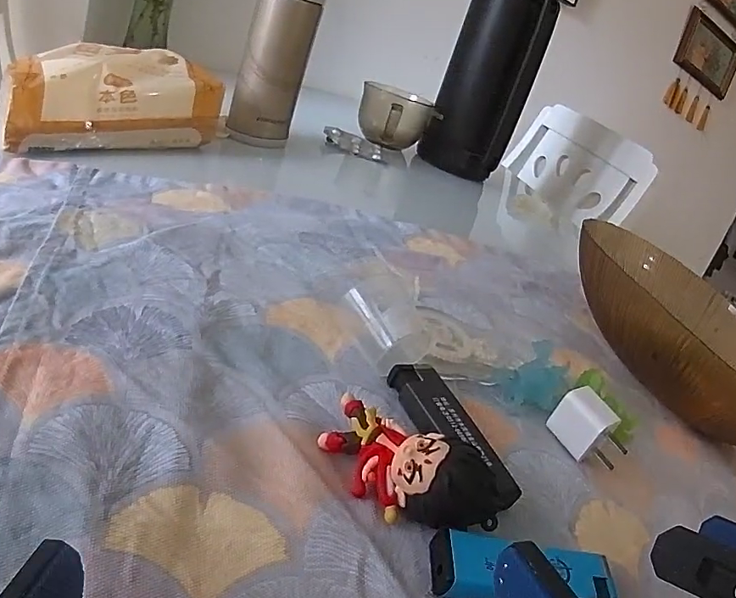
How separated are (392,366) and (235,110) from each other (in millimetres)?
399

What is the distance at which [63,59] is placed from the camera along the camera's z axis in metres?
0.37

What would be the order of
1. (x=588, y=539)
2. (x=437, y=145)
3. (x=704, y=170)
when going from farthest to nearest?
(x=704, y=170), (x=437, y=145), (x=588, y=539)

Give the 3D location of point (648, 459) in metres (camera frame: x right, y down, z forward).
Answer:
(0.178, 0.088, 0.280)

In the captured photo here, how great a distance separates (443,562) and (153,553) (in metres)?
0.10

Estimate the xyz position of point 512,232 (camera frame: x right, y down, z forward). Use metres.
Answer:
(0.162, -0.077, 0.568)

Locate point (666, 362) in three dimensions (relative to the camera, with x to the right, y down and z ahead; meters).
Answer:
(0.198, 0.032, 0.302)

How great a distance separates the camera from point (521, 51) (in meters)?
0.62

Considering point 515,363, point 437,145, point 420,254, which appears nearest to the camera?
point 515,363

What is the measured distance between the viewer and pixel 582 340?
0.39 metres

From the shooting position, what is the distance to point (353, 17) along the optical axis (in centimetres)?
98.2

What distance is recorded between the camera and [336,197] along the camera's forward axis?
45.4 centimetres

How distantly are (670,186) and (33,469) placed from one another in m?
1.68

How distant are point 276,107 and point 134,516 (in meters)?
0.47

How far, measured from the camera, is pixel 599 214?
0.86 m

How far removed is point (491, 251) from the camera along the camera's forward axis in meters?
0.47

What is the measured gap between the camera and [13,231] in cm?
24.7

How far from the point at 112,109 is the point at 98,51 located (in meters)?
0.08

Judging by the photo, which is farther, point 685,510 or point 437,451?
point 685,510

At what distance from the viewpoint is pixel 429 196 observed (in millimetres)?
567

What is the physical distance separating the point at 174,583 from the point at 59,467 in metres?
0.06

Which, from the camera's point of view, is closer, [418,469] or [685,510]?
[418,469]

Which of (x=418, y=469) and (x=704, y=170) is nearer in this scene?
(x=418, y=469)
